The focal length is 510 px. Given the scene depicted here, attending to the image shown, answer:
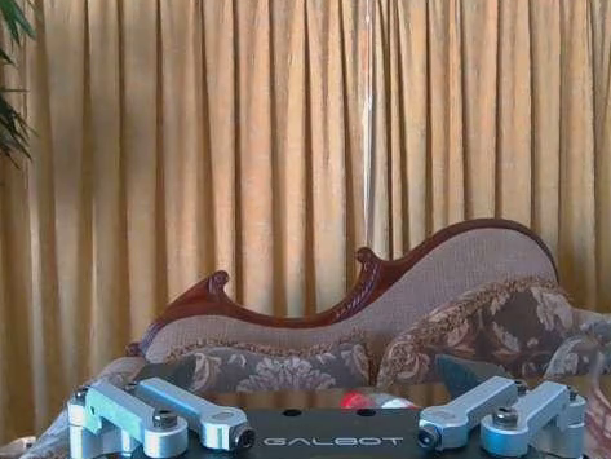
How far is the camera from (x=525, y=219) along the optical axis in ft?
8.739

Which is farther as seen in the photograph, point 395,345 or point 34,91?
point 34,91

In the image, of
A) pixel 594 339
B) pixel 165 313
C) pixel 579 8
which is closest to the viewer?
pixel 594 339

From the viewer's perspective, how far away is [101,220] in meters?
2.353

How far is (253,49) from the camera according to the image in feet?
8.017

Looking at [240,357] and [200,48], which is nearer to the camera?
[240,357]

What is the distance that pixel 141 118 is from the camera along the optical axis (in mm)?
2373

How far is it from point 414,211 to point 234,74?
1.109 metres

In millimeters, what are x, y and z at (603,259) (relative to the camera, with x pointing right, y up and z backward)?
(1591, -160, -2740)

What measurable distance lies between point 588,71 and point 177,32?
2.118 metres

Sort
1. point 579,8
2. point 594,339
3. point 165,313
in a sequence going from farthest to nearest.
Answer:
point 579,8, point 165,313, point 594,339

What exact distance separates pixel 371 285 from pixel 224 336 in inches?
23.80

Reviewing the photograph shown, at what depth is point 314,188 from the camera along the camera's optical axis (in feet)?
8.164

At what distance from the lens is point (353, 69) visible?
2.511 meters

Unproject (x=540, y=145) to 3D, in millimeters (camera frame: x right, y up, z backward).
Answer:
(1224, 437, -2692)

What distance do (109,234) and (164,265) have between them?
0.294m

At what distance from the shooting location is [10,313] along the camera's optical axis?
7.431 feet

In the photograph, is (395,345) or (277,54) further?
(277,54)

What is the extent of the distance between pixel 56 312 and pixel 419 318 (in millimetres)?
1627

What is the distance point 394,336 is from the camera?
1.876 meters

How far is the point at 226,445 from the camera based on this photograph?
0.195 meters

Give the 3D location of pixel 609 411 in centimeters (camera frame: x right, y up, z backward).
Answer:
(32.3, -19.4, -54.0)

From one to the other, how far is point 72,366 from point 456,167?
6.940 ft
